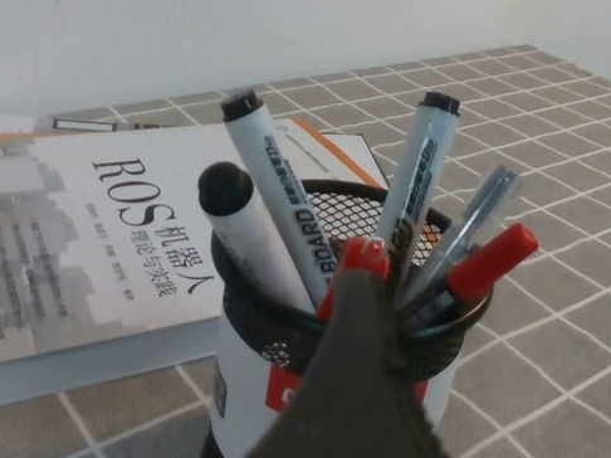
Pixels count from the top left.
End to end, the red cap at [477, 274] spans about 1.1 in.
Comparing the book at [49, 266] with the red cap at [477, 274], the object at greater depth is the book.
Between the book at [49, 266] and the red cap at [477, 274], the distance is 8.1 in.
